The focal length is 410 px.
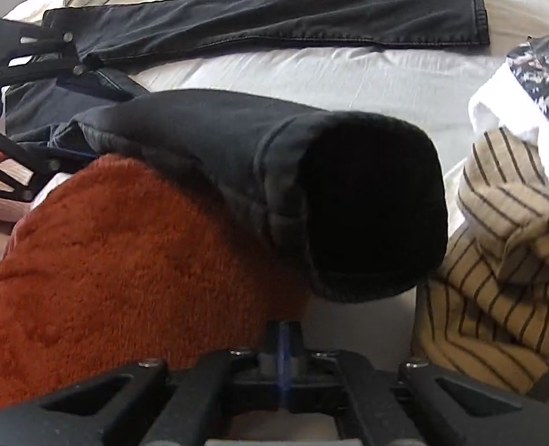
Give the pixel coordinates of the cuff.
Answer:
(370,214)

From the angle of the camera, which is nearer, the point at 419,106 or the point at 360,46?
the point at 419,106

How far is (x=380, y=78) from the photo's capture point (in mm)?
426

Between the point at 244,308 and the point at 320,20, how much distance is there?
435mm

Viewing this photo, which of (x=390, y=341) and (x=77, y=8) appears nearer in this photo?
(x=390, y=341)

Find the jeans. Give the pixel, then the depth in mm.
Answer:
(281, 20), 528 mm

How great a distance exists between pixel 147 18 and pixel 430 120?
0.522 m

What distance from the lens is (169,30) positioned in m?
0.569

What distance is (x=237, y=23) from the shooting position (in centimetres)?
53.6

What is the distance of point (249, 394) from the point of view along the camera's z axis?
89 millimetres

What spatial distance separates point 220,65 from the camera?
20.19 inches

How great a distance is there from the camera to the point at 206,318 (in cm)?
19.5

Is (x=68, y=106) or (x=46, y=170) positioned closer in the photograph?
(x=46, y=170)

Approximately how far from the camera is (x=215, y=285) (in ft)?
0.652

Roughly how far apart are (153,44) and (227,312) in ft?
1.592

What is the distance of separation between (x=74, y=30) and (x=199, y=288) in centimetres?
72.0

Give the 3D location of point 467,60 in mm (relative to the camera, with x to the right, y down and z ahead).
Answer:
(220, -188, 412)

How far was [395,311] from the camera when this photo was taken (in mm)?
272

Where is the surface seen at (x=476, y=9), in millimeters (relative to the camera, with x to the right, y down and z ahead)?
(245, -264, 416)

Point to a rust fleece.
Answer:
[126,259]
